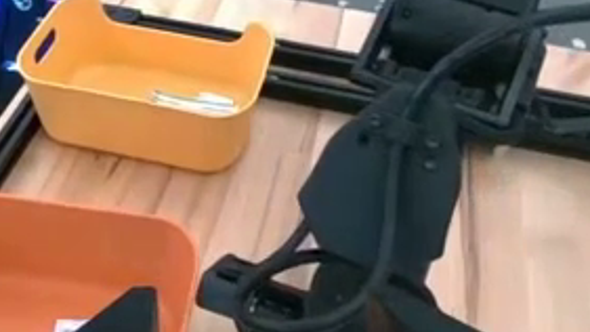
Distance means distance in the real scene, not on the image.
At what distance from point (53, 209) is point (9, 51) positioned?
101.0 cm

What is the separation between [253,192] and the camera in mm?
578

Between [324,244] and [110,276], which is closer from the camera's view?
[324,244]

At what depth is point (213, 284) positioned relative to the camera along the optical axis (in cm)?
37.8

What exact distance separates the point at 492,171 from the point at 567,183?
0.219ft

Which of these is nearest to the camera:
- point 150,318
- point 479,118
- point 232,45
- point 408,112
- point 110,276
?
point 150,318

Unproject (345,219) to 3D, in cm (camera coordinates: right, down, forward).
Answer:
(2.0, 2.3, 28.9)

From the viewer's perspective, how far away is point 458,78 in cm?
33.9

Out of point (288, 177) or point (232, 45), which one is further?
point (232, 45)

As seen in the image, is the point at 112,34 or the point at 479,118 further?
the point at 112,34

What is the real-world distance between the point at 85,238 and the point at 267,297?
14.7 centimetres

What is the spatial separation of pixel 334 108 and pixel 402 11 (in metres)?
0.319

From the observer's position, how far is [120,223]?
17.47 inches

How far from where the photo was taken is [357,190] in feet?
0.942

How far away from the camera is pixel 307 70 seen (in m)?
0.696

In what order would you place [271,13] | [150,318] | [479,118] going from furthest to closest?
[271,13]
[479,118]
[150,318]

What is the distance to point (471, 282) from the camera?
1.779 feet

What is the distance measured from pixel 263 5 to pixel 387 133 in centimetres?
53.1

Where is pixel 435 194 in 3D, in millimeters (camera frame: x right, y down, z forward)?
(56, 12, 284)

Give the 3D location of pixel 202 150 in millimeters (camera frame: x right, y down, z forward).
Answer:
(-78, -13, 560)

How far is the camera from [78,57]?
24.95 inches

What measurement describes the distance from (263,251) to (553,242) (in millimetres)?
240

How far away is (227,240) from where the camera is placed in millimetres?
537
